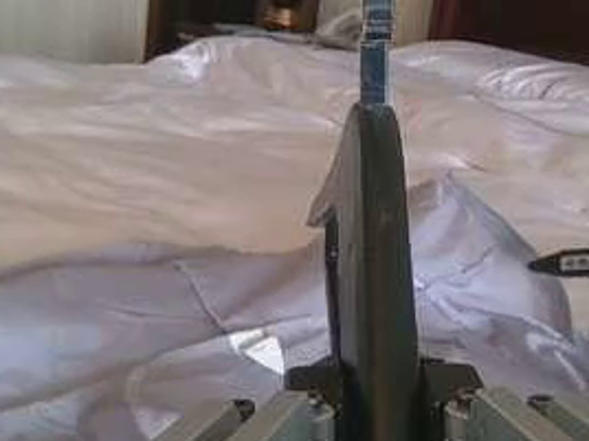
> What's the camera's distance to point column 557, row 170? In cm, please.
Roughly 116.2 centimetres.
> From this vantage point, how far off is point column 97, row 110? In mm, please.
Roughly 1262 millimetres.
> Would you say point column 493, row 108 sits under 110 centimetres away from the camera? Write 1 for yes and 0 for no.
0
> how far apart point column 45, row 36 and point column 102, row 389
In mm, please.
Roughly 3516 millimetres.
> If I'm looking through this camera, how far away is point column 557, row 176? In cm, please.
Roughly 114.9 centimetres.
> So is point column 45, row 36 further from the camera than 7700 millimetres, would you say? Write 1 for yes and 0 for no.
0
